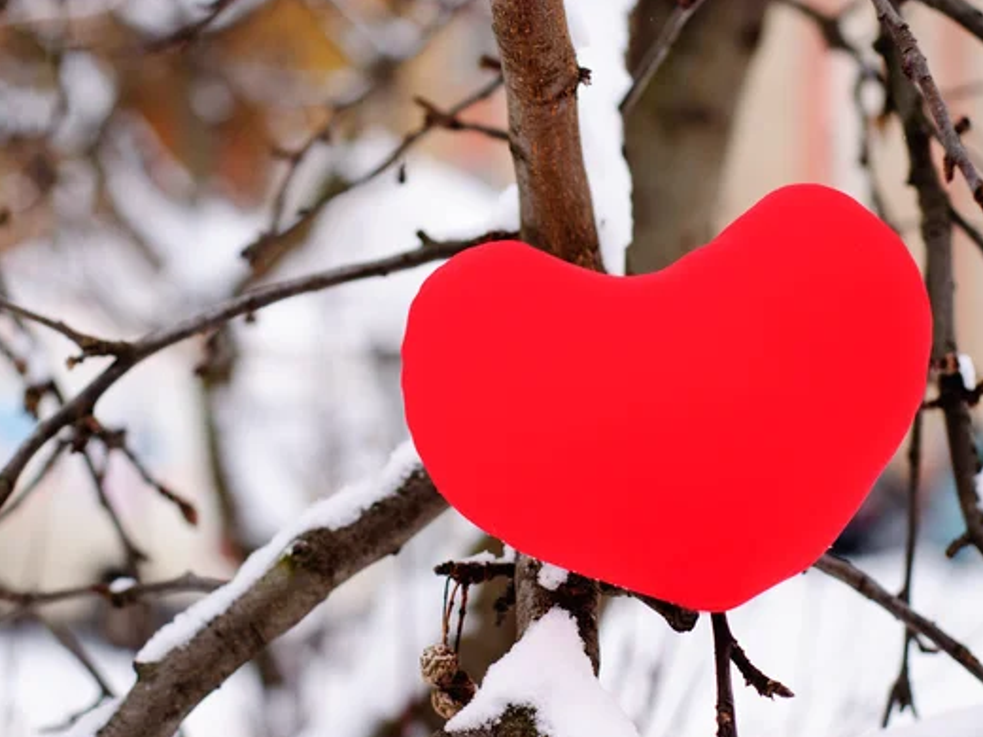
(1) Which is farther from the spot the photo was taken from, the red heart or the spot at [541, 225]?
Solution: the spot at [541, 225]
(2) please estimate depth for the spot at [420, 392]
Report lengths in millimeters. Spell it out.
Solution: nine hundred forty-three millimetres
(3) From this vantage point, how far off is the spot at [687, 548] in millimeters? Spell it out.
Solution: nine hundred four millimetres
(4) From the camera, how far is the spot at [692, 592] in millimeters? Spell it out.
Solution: nine hundred eighteen millimetres
